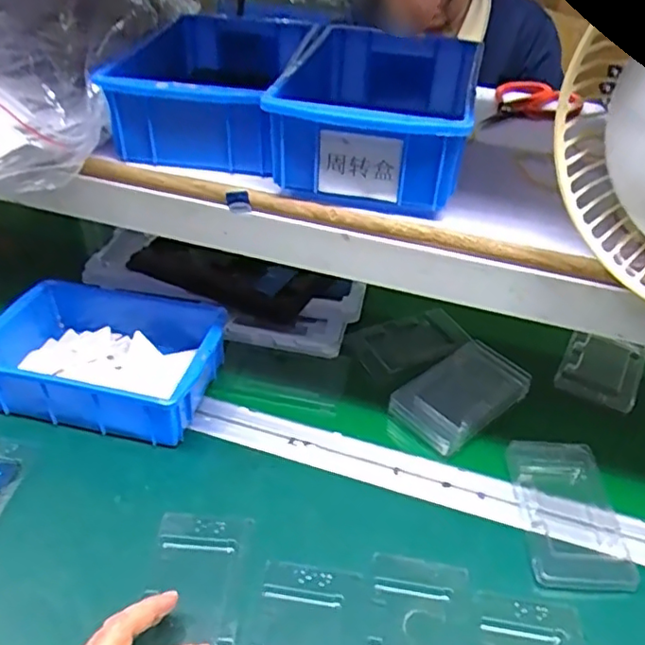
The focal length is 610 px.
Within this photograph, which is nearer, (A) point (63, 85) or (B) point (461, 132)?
(B) point (461, 132)

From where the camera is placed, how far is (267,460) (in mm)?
540

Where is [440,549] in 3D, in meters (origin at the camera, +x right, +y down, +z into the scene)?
(0.090, 0.174, 0.469)

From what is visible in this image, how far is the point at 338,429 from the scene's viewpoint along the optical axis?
568 millimetres

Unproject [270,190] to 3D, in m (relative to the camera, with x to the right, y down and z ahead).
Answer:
(-0.035, -0.091, 0.420)

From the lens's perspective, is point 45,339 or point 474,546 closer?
point 474,546

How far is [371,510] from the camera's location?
49.7 centimetres

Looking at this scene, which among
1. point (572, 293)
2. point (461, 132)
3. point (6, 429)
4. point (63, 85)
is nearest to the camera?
point (461, 132)

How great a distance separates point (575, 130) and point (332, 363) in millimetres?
348

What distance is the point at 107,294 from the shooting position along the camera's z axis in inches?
25.77

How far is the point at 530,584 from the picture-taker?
17.65 inches

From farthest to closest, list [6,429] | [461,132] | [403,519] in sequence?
1. [6,429]
2. [403,519]
3. [461,132]

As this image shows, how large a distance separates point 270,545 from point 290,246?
0.226m

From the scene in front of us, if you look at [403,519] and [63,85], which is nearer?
[63,85]

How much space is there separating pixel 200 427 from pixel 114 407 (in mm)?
85

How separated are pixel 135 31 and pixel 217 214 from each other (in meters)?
0.154

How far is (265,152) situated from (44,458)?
325mm

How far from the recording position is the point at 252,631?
1.378ft

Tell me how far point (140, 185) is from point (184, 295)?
0.232 metres

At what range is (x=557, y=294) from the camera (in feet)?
1.327

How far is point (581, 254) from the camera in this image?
0.385 meters

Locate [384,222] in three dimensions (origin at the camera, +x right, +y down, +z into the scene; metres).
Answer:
(0.042, -0.067, 0.411)

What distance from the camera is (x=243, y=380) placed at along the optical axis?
0.607 meters
